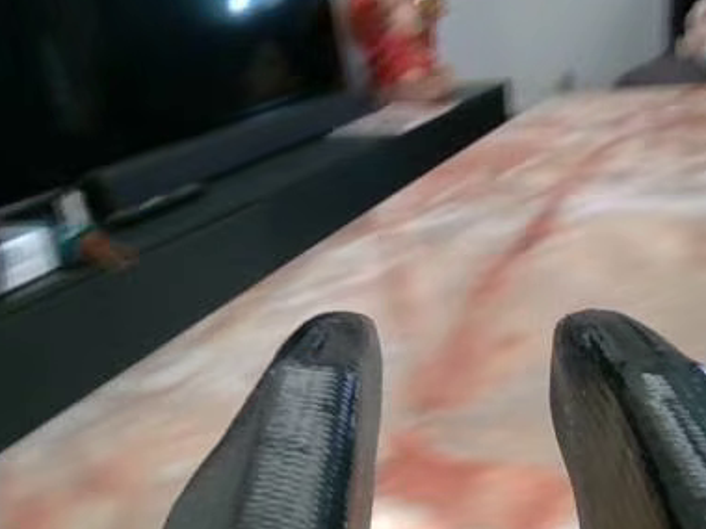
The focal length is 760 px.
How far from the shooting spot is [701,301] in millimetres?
352

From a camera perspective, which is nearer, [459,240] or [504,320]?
[504,320]

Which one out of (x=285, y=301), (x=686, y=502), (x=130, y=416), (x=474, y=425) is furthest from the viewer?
(x=285, y=301)

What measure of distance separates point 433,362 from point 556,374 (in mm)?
248

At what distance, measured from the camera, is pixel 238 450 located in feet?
0.220

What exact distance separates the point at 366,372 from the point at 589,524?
3.2 cm

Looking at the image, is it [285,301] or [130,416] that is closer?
[130,416]

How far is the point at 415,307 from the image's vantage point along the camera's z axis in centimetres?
41.2

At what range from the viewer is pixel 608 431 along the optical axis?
0.075 m

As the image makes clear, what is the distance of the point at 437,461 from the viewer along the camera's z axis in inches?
10.68

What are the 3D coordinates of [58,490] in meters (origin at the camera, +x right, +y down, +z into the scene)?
(-0.121, 0.094, 0.318)

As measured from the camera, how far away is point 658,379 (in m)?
0.072

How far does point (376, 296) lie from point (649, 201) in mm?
206

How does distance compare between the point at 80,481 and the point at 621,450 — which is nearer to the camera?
the point at 621,450

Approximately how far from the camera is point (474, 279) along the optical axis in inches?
16.89

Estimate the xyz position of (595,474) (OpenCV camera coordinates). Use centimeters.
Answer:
(2.7, 2.3, 8.1)

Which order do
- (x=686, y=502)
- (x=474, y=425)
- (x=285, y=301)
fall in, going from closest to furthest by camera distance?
(x=686, y=502) → (x=474, y=425) → (x=285, y=301)

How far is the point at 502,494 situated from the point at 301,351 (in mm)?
186

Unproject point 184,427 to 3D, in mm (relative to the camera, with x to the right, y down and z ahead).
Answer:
(-76, 74, 347)

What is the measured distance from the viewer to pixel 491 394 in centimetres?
31.0

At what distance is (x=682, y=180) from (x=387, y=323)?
10.62 inches

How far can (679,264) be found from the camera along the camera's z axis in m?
0.394

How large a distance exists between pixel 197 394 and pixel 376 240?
198mm
